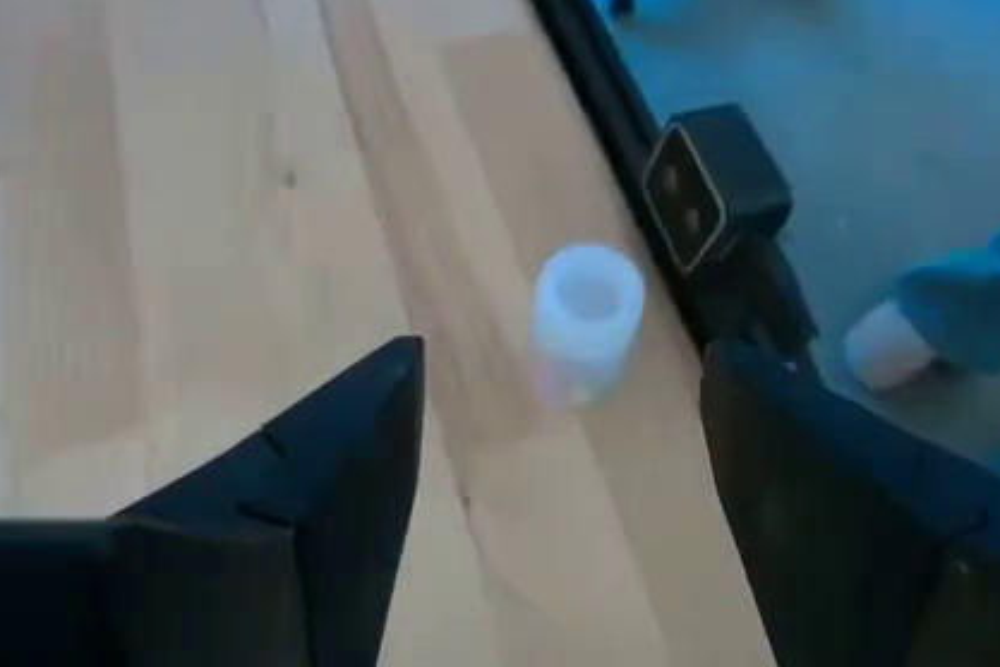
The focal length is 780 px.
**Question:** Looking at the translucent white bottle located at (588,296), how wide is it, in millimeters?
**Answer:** 31 mm, roughly.

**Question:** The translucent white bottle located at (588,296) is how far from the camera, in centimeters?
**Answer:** It's roughly 22.9 cm from the lens.

